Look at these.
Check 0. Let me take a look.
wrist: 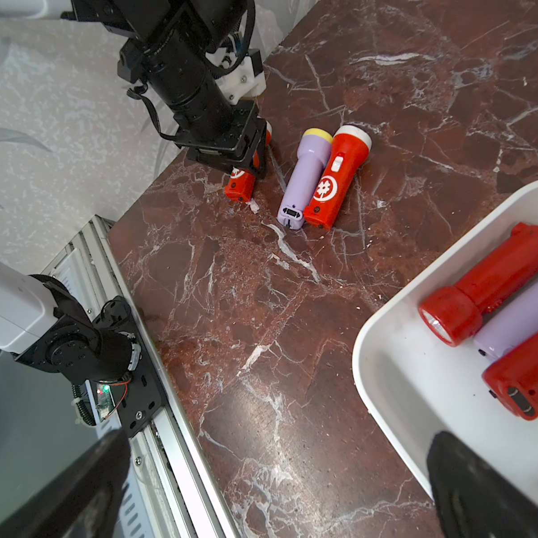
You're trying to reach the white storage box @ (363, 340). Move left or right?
Right

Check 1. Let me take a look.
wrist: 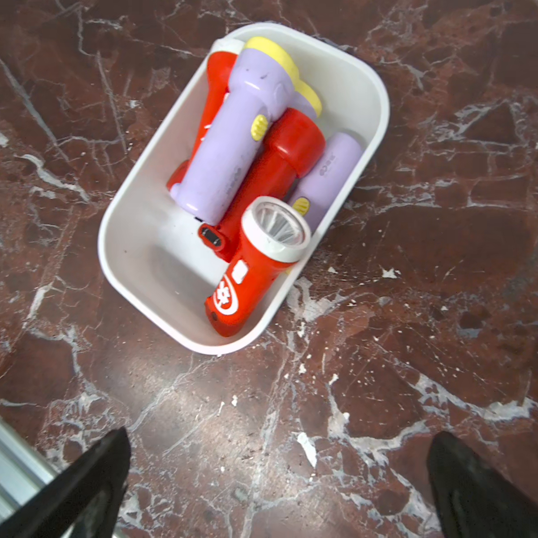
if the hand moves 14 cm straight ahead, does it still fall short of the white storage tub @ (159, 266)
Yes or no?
Yes

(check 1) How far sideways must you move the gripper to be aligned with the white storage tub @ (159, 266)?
12.0 cm left

